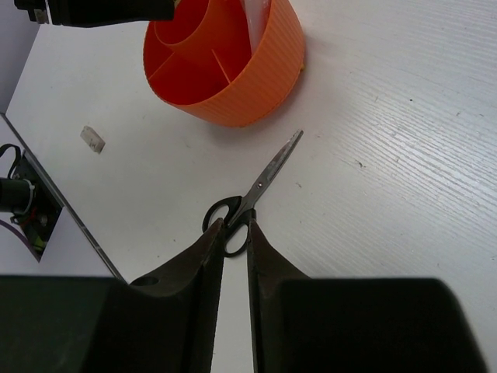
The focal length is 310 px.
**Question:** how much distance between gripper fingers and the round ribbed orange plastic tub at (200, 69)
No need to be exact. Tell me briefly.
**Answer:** About 196 mm.

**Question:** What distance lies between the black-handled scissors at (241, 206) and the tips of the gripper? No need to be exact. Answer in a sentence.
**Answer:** It measures 185 mm.

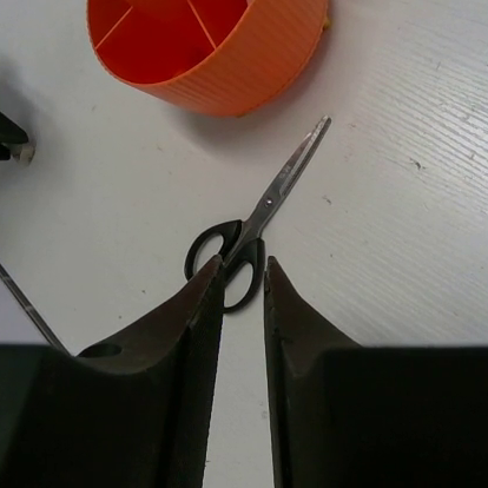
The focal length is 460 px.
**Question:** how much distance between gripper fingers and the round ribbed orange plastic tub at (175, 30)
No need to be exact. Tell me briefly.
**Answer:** About 198 mm.

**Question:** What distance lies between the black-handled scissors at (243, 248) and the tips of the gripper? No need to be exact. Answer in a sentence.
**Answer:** It measures 183 mm.

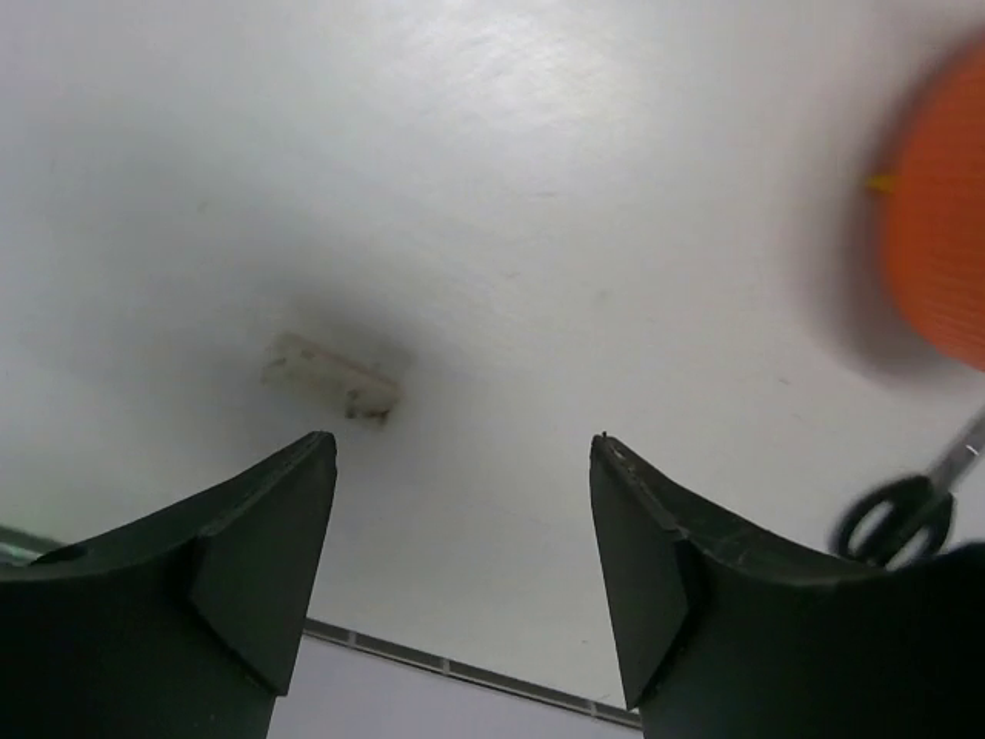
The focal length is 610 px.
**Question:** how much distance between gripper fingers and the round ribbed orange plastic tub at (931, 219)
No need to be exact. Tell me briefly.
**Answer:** About 207 mm.

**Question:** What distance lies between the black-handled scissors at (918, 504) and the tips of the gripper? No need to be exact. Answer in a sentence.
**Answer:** It measures 292 mm.

